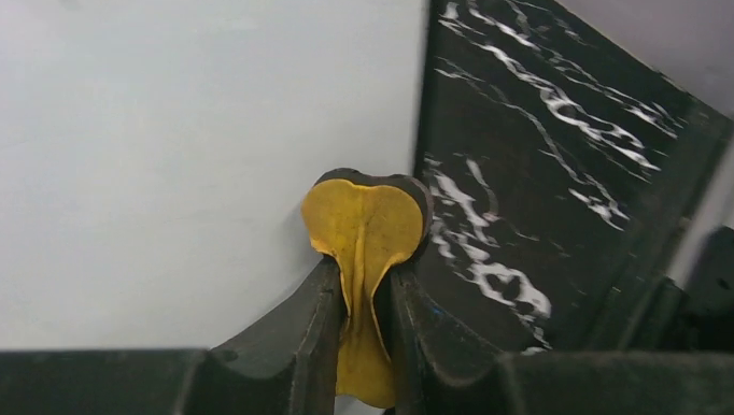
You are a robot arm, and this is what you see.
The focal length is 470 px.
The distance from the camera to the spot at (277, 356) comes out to 7.5 cm.
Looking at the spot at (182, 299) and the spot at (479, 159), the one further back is the spot at (479, 159).
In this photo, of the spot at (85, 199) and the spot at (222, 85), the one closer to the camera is the spot at (85, 199).
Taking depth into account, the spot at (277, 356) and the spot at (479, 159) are 22.8 cm apart.
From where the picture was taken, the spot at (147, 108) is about 24.2 cm away.
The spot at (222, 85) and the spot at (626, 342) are 26.0 cm apart.
